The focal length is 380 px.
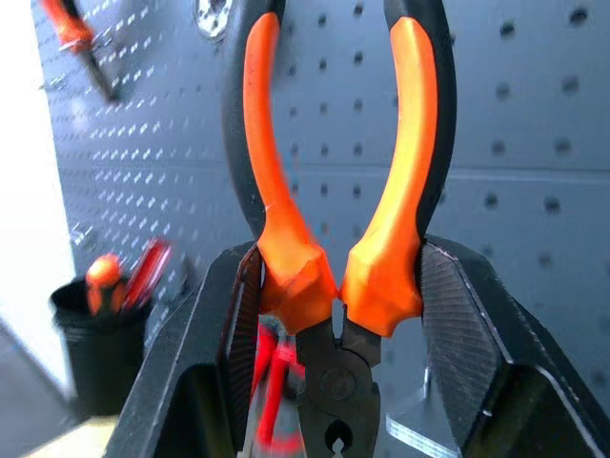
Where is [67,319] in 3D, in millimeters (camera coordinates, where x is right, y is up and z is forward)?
(-201, -79, 317)

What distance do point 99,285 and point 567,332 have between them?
0.317 metres

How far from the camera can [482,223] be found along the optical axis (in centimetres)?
19.1

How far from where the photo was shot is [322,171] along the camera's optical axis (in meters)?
0.248

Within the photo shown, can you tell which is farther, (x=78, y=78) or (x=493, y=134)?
(x=78, y=78)

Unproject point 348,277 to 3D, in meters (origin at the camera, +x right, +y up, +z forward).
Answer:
(0.011, -0.012, 0.091)

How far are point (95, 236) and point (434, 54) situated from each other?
0.548m

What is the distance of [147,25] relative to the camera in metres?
0.343

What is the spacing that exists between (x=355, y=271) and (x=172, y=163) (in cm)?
31.4

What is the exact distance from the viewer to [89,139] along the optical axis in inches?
18.57

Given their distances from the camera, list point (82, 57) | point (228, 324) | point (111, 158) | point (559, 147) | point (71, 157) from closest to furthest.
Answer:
1. point (228, 324)
2. point (559, 147)
3. point (82, 57)
4. point (111, 158)
5. point (71, 157)

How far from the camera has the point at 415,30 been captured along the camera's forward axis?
0.082 metres

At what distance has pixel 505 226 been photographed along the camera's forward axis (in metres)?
0.185

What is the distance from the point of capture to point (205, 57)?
30.2 centimetres

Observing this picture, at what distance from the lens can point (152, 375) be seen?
0.060 m

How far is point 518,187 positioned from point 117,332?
324 millimetres

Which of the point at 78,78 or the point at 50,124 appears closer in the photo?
the point at 78,78

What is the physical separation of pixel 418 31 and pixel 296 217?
49 millimetres

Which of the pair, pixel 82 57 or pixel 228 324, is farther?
pixel 82 57

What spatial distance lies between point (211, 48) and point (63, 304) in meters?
0.253

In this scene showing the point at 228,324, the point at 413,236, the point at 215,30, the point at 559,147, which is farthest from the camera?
the point at 215,30

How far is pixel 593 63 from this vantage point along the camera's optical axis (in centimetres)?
15.3

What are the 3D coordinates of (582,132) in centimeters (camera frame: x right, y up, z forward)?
(12.0, 4.1, 15.9)
